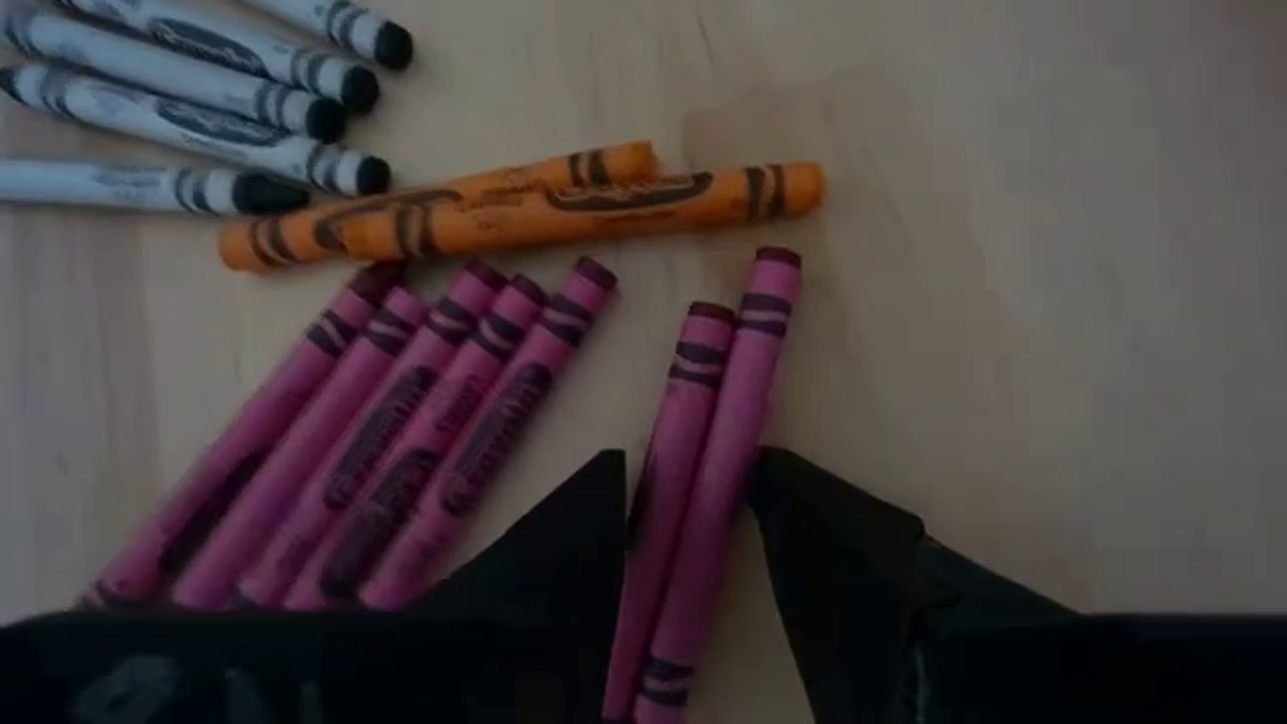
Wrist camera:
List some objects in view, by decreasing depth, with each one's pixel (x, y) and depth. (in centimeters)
- white crayon: [47, 35], 13.3 cm
- white crayon: [181, 27], 13.0 cm
- white crayon: [69, 95], 12.9 cm
- white crayon: [206, 192], 12.4 cm
- orange crayon: [320, 232], 12.0 cm
- orange crayon: [743, 196], 11.5 cm

